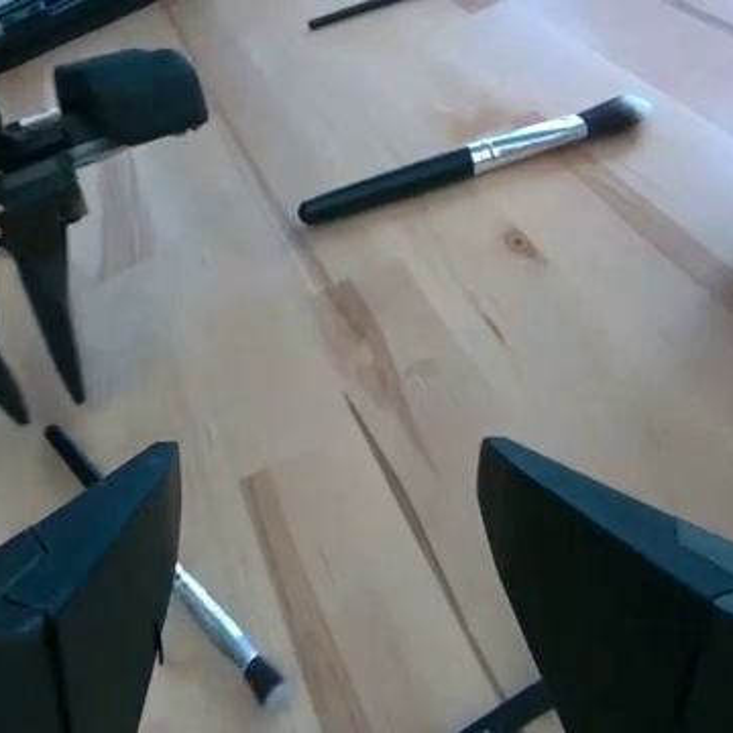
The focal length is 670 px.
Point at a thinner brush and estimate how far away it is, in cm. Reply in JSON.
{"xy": [615, 115], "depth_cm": 26.3}
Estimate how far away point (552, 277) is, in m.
0.233
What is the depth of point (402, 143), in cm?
30.2
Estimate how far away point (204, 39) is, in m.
0.425
